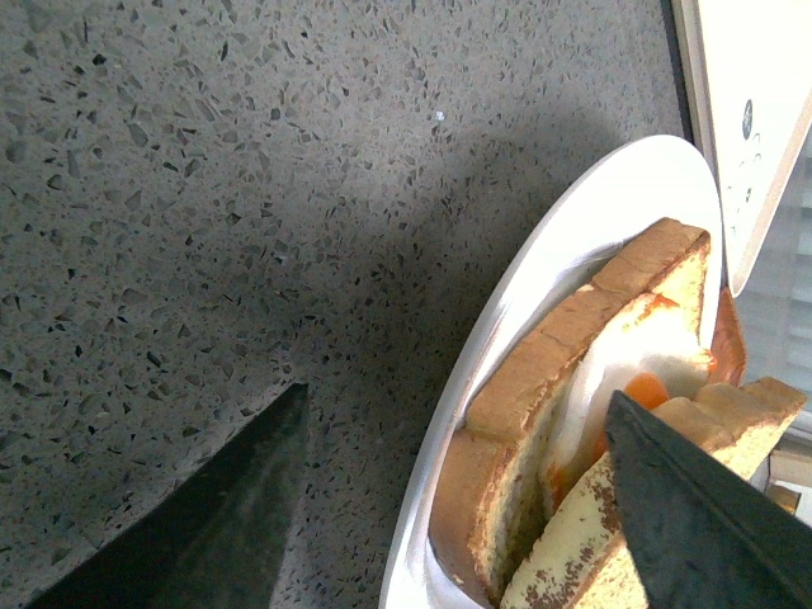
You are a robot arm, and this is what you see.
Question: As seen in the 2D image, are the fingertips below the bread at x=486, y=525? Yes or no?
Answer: No.

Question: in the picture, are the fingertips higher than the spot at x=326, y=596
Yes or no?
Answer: Yes.

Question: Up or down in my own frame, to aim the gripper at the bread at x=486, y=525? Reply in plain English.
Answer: To aim directly at the bread at x=486, y=525, the end effector must shift, in its own frame, down.

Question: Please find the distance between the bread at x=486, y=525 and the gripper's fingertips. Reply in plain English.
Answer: From the end effector fingertips to the bread at x=486, y=525 it is 6 centimetres.

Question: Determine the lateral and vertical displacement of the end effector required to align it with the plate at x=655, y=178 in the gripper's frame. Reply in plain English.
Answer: Before approaching the plate, the arm must first move 7 centimetres to the right and 3 centimetres up.

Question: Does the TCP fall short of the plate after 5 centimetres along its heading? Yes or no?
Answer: yes

